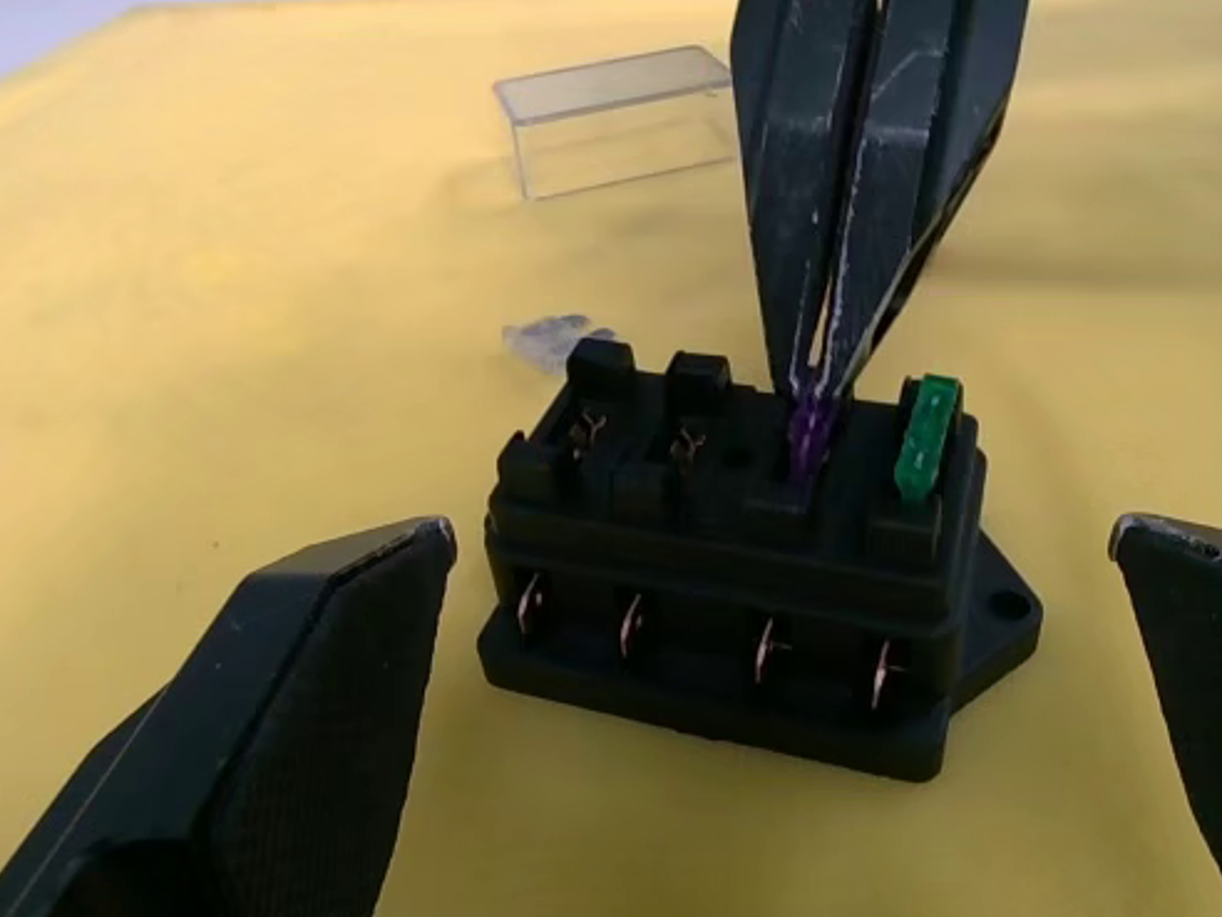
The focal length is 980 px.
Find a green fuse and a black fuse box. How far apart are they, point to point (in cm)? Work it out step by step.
Green fuse: at (917, 473), depth ≈ 11.2 cm
Black fuse box: at (696, 592), depth ≈ 12.0 cm
Difference across the image ≈ 2.9 cm
Depth difference = 12.0 − 11.2 = 0.8 cm
Straight-line distance = √(difference across the image² + depth difference²) = √(2.9² + 0.8²) = 3.0 cm
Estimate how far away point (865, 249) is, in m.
0.104
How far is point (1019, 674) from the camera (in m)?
0.136
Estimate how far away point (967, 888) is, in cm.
11.3
